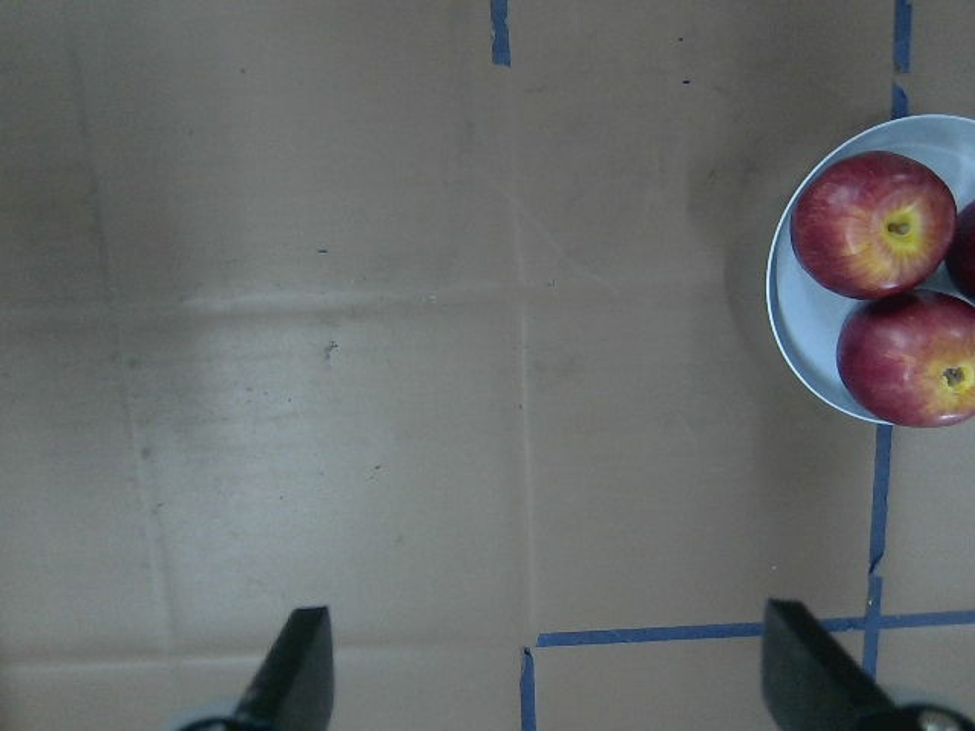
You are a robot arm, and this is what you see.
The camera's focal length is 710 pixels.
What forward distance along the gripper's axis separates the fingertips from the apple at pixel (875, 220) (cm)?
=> Around 21.5 cm to go.
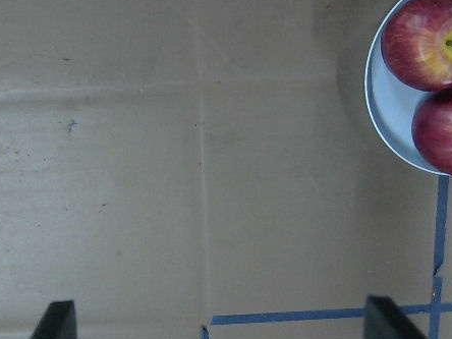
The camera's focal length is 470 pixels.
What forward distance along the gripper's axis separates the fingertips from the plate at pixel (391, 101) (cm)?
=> Around 28.1 cm to go.
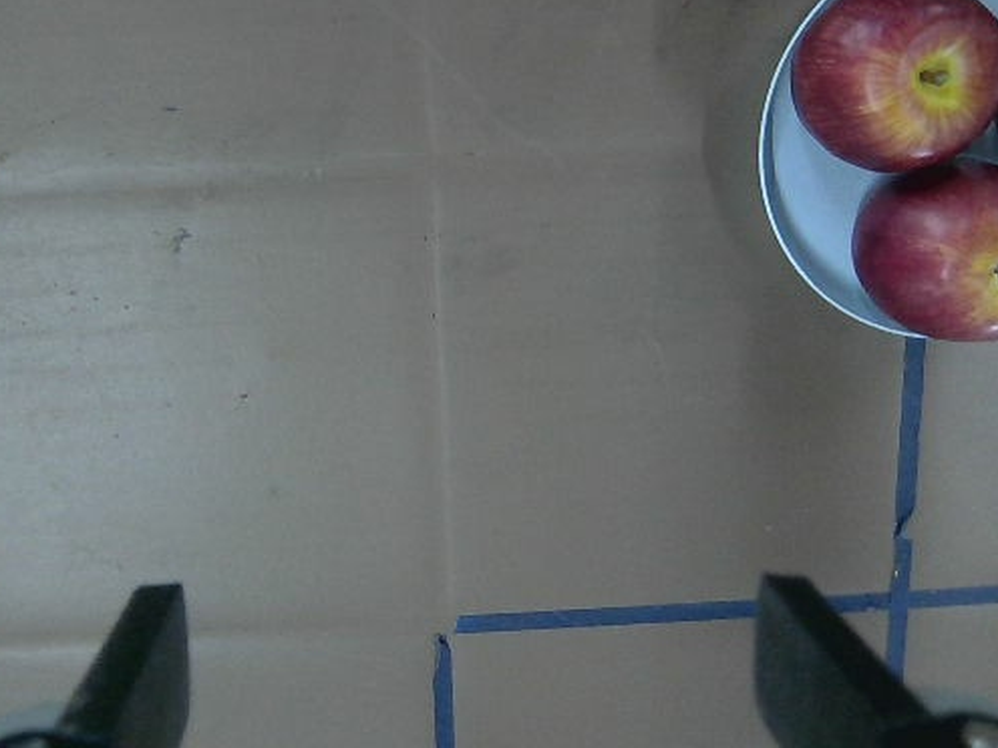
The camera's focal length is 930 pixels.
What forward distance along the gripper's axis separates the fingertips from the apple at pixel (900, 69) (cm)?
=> Around 21.4 cm to go.
